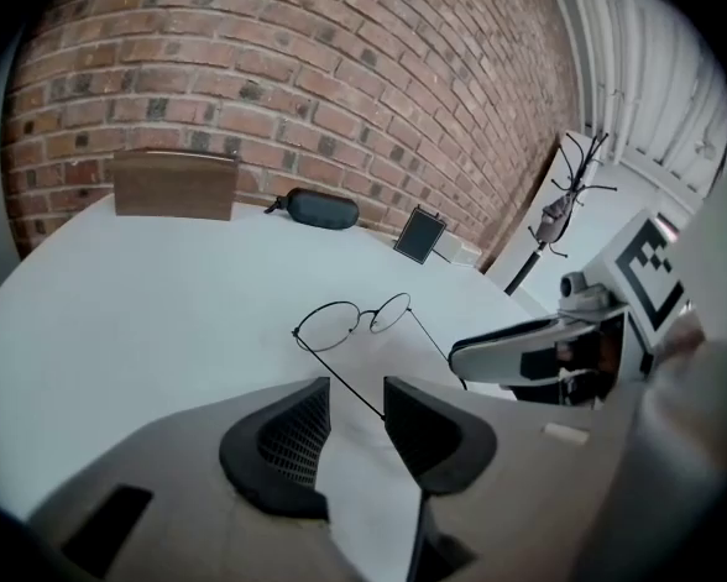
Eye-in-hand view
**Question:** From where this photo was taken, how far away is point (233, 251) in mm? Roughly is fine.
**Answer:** 207mm

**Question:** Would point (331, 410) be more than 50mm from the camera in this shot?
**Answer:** Yes

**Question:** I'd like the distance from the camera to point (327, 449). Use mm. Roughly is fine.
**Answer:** 99mm

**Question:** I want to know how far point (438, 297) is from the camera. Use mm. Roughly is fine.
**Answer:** 352mm

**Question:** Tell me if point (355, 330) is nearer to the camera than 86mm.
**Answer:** No

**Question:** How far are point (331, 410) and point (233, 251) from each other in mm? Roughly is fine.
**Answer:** 217mm

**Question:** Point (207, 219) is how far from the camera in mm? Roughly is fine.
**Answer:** 232mm

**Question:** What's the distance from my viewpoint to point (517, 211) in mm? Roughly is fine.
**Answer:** 1037mm

